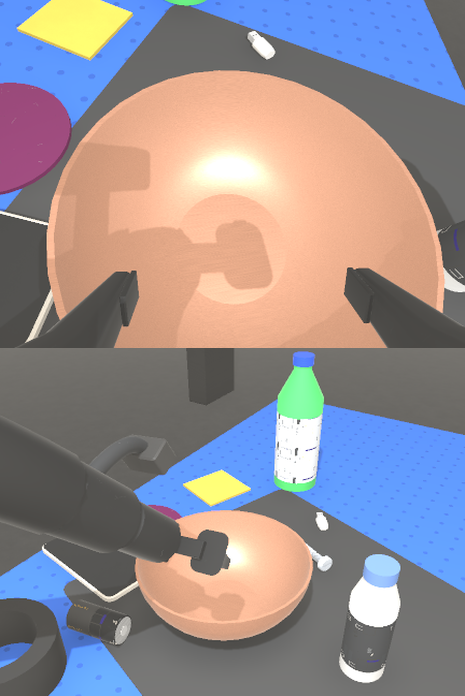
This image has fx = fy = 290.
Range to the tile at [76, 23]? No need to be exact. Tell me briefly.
I'd estimate 282 mm.
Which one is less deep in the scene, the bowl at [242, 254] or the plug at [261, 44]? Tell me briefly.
The bowl, it seems.
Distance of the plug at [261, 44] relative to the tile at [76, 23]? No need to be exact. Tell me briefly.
183 mm
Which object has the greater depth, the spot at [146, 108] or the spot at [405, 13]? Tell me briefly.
I think the spot at [405, 13].
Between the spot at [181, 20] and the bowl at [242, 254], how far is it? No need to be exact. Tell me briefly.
That's roughly 254 mm.
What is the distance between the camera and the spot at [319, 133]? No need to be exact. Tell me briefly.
207 mm from the camera.
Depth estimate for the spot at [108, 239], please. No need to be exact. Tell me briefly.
Roughly 162 mm.
